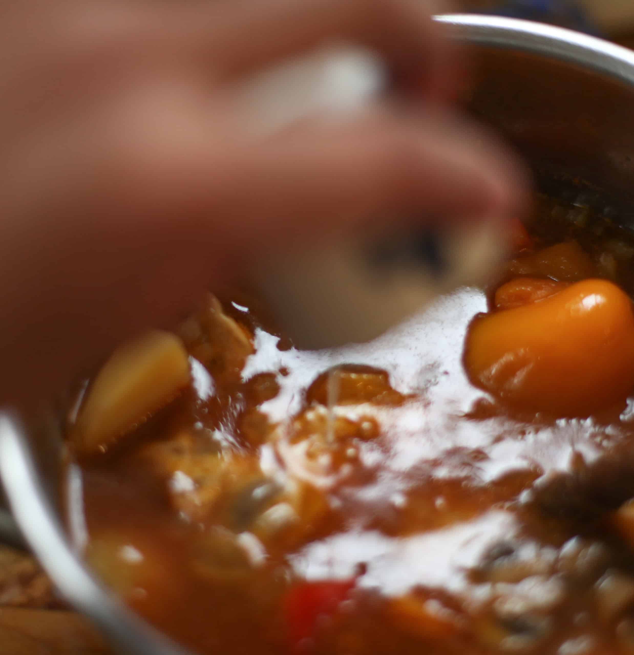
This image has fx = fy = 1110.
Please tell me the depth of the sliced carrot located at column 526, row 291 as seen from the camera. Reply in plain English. The estimated depth of the sliced carrot located at column 526, row 291 from the camera is 13.5 inches.
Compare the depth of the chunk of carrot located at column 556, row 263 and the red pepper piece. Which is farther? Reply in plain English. Ranking the chunk of carrot located at column 556, row 263 and the red pepper piece by depth, the farther comes out as the chunk of carrot.
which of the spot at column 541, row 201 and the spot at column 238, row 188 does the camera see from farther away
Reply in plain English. Between the spot at column 541, row 201 and the spot at column 238, row 188, the greater distance from the camera belongs to the spot at column 541, row 201.
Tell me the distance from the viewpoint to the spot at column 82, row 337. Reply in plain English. The spot at column 82, row 337 appears at a camera distance of 8.3 inches.
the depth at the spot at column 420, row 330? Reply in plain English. The depth of the spot at column 420, row 330 is 13.4 inches.
